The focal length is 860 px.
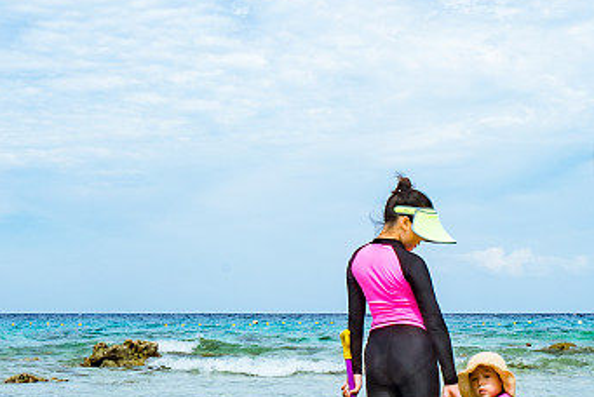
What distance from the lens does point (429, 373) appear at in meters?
6.45

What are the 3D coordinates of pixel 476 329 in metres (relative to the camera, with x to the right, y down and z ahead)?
(13.54, 9.93, 65.46)

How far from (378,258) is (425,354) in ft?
2.59

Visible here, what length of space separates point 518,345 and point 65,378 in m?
23.7

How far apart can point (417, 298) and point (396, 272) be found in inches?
10.1

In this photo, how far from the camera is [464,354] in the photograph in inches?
1182

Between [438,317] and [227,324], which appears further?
[227,324]

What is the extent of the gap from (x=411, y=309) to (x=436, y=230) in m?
0.62

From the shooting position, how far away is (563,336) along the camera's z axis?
1966 inches

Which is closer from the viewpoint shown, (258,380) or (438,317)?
(438,317)

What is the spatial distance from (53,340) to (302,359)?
61.7 feet

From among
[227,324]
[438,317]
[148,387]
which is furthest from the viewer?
[227,324]

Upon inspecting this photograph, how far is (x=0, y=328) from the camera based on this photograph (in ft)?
216

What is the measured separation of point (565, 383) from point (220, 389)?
23.5ft

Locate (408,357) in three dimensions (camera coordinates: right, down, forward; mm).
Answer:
(825, 1181, 6428)

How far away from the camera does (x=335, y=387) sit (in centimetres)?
1750

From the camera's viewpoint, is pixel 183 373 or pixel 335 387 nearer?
pixel 335 387

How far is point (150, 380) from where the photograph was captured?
19.0m

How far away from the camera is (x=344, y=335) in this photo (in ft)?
23.0

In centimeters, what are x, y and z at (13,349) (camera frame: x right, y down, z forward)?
(-1097, 582, 3336)

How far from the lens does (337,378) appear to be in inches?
798

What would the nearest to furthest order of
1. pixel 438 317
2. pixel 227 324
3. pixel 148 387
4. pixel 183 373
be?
pixel 438 317
pixel 148 387
pixel 183 373
pixel 227 324

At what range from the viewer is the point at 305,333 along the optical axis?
54418 millimetres
